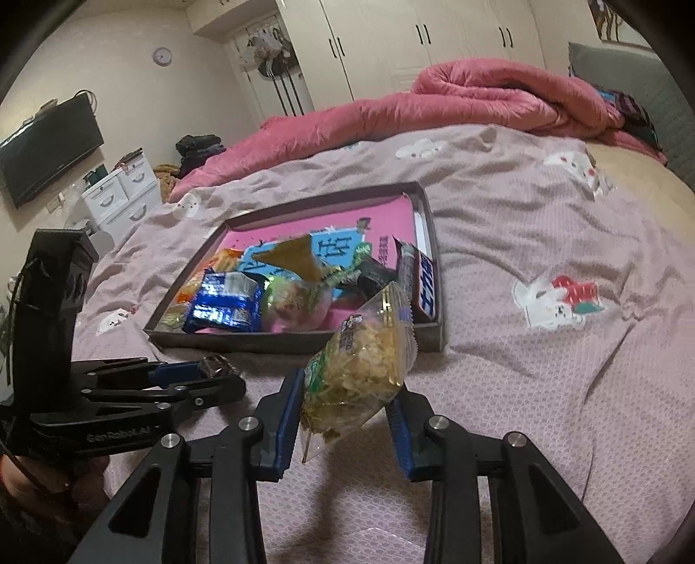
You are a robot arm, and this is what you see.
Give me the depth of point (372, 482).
~122 mm
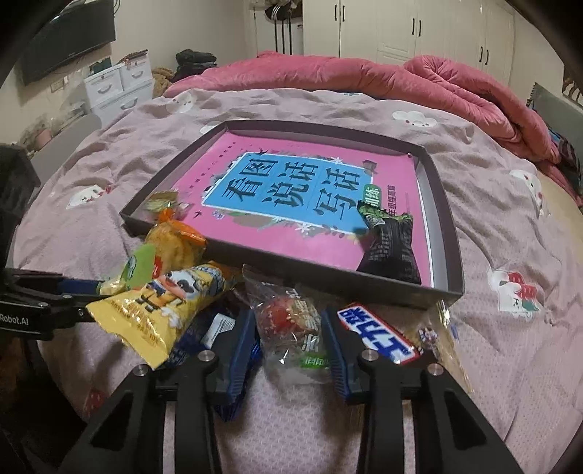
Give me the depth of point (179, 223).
~138 mm
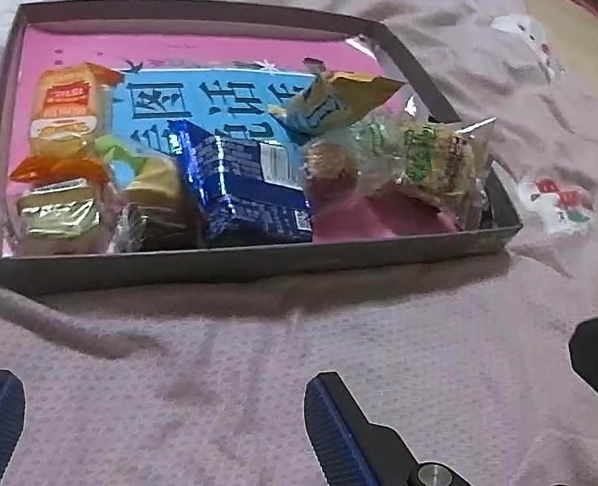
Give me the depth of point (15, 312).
~173 mm
